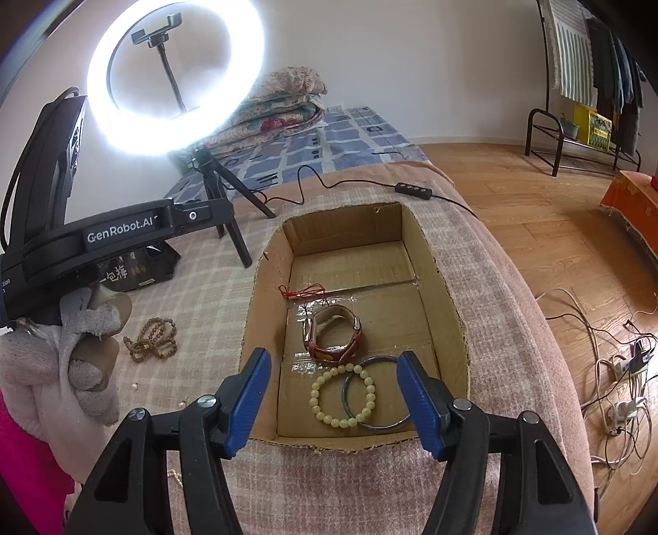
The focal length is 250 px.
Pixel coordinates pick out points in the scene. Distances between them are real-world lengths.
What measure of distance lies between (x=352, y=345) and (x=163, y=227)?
183mm

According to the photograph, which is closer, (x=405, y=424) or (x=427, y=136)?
(x=405, y=424)

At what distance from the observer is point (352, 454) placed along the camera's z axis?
0.594 feet

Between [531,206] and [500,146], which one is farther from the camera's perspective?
[500,146]

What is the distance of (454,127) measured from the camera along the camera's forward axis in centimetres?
131.4

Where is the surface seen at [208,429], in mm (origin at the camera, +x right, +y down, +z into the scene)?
(-38, 44, 62)

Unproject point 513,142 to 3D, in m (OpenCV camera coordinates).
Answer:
(1.379, -1.084, 1.303)

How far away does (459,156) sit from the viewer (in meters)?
1.232

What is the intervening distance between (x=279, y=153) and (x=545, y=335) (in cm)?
91.5

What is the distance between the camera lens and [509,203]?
2.831 ft

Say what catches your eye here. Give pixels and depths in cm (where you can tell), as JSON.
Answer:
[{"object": "checked blanket", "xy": [198, 305], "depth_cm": 34.2}, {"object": "pale bead bracelet", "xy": [344, 397]}, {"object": "watch", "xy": [333, 333], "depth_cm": 26.1}, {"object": "dark bangle", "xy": [376, 393]}, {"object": "cardboard box", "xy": [445, 298], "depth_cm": 19.8}, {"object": "brown bead string", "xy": [151, 340]}]

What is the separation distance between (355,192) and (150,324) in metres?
0.436

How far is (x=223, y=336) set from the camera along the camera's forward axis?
0.295 meters

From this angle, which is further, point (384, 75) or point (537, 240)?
point (384, 75)

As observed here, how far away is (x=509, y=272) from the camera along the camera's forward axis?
28.2 cm

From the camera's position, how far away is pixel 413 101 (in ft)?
3.972

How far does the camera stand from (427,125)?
1.329 m

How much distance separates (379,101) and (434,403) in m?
1.660
